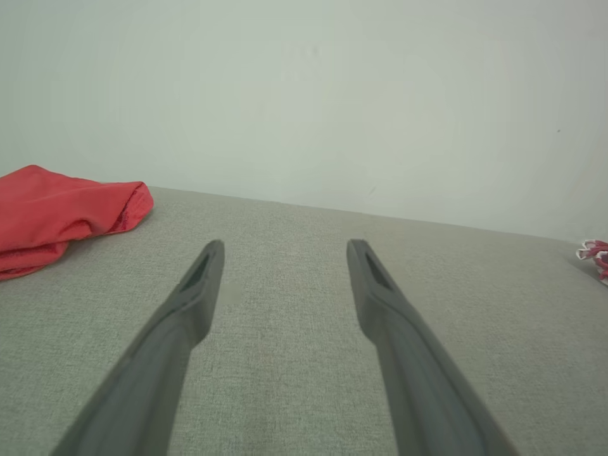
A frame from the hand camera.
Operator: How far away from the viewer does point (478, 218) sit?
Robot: 77.7 centimeters
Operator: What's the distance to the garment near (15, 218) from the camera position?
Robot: 23.6 centimeters
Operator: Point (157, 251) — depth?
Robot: 30.8 centimeters
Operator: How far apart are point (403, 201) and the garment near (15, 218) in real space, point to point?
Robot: 69.2 centimeters
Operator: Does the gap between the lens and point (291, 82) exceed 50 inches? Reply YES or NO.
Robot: NO
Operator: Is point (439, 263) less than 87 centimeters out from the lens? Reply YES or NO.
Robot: YES
